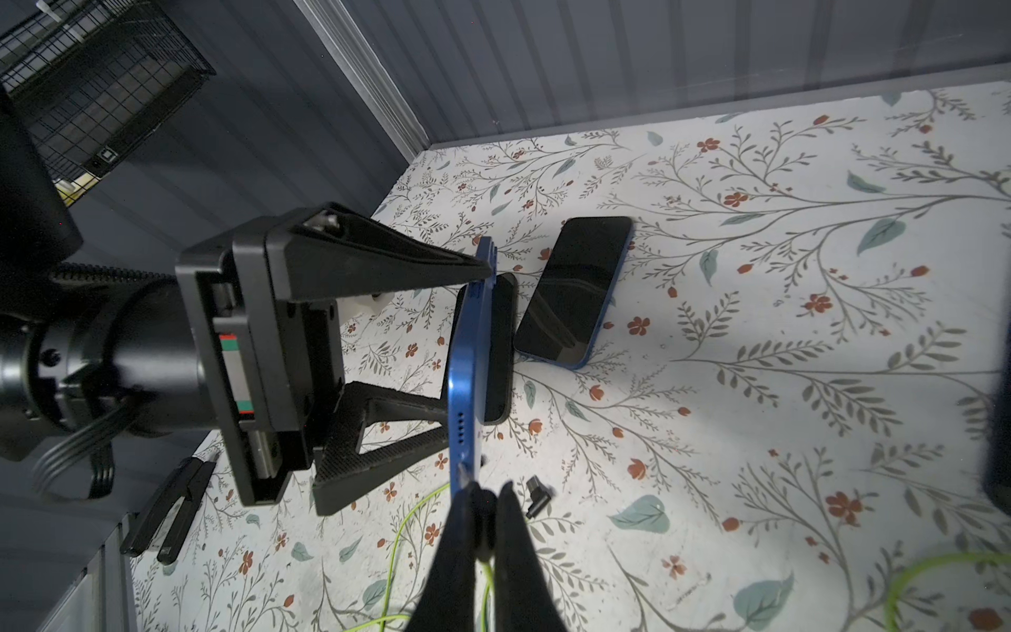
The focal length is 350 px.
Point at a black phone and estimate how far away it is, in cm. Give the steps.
Location: (563, 319)
Edge pixels: (546, 361), (601, 217)
Size in the image = sqrt((601 - 546)^2 + (361 - 217)^2) = 154 px
Physical size ≈ 14.6 cm
Distance = focal length * physical size / size in the image = 350 * 14.6 / 154 = 33.2 cm
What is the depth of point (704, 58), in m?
0.36
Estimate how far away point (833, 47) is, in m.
0.31
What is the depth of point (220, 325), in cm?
11.1
